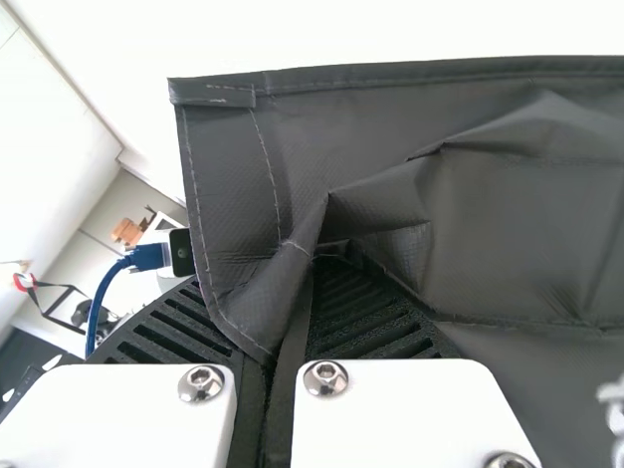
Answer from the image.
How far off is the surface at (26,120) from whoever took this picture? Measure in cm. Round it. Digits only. 270
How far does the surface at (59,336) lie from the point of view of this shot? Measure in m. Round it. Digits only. 4.10
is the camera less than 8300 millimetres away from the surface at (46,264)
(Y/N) Y
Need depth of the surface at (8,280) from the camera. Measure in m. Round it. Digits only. 3.63
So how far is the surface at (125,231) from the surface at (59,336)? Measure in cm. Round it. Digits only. 130
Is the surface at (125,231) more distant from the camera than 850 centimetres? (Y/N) N
